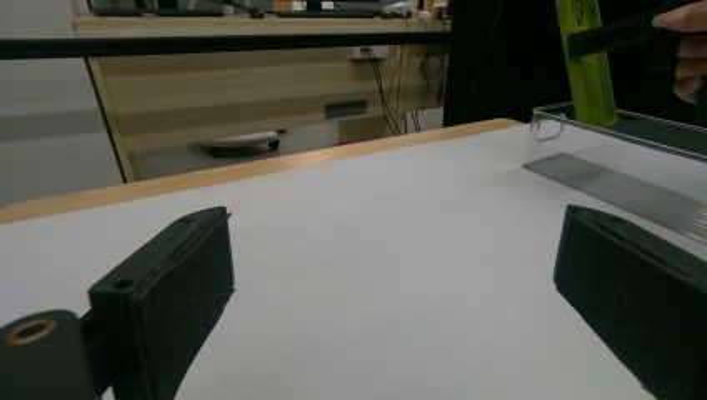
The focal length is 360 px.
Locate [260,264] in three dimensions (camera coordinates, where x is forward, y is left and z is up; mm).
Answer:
(280, 72, -50)

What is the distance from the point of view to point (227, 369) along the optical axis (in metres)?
0.198

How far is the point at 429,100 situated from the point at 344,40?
746mm

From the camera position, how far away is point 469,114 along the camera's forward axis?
1494 mm

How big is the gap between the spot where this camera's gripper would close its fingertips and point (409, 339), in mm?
132

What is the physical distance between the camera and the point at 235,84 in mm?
1345

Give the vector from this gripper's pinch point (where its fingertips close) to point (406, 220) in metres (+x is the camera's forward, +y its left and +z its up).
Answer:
(0.226, -0.039, -0.012)

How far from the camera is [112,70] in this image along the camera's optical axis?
1.139m

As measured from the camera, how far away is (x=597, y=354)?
0.691 feet

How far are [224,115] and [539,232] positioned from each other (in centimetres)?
129.3

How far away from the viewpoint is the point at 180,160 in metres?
1.956

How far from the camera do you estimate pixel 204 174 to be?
47.0 centimetres

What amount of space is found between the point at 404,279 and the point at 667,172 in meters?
0.270

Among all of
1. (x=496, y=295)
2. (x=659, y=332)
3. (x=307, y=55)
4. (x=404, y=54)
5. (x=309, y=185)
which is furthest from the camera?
(x=404, y=54)

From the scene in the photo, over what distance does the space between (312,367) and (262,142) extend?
1982 mm

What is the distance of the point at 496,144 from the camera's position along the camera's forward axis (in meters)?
0.537

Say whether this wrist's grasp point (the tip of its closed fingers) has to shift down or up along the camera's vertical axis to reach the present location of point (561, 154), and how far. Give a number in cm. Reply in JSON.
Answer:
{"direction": "up", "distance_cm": 6.0}

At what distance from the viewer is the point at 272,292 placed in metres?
0.252

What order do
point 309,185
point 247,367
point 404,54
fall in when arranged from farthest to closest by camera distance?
point 404,54, point 309,185, point 247,367

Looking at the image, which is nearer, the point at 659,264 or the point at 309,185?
the point at 659,264

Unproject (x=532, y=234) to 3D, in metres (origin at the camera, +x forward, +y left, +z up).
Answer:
(0.322, -0.160, -0.031)

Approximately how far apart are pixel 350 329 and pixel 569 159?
329mm

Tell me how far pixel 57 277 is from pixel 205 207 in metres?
0.127

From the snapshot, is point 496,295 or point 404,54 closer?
point 496,295

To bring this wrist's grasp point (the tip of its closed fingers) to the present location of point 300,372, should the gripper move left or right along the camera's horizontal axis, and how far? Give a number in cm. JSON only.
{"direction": "left", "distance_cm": 3.9}

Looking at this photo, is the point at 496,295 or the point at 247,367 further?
the point at 496,295

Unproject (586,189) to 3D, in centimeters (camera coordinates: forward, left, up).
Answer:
(39.4, -25.5, 1.2)
